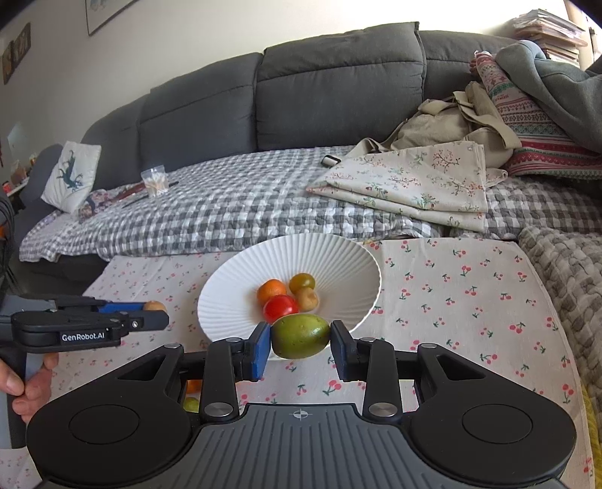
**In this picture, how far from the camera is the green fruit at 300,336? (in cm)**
about 13.1 centimeters

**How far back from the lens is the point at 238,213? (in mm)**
about 493 millimeters

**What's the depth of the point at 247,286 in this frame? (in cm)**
about 36.5 centimeters

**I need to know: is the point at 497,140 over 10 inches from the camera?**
yep

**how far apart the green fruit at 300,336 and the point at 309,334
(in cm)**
about 0.4 centimeters

